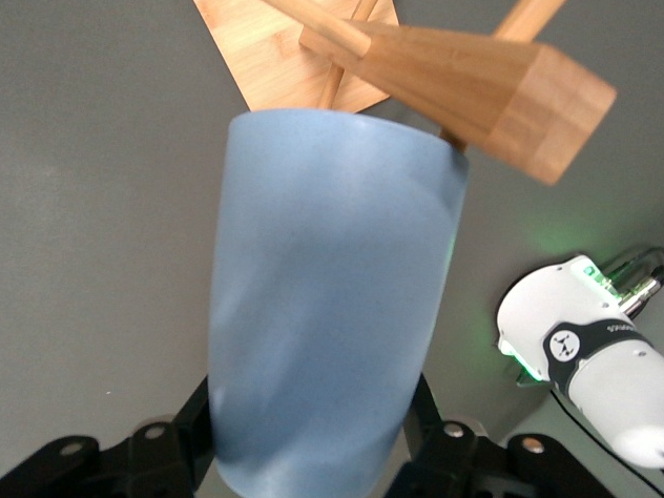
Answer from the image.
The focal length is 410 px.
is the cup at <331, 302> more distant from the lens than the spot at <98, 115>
No.
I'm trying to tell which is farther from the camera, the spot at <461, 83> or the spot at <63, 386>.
It would be the spot at <63, 386>.
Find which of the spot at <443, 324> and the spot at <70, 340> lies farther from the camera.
The farther one is the spot at <443, 324>.
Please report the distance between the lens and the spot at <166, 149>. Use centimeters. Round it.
Looks like 40 centimeters.
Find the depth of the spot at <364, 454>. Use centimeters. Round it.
Estimated at 12 centimeters.
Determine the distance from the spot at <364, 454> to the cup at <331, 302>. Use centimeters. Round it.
I'd say 5 centimeters.
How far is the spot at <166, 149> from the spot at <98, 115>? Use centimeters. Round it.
Looks like 6 centimeters.
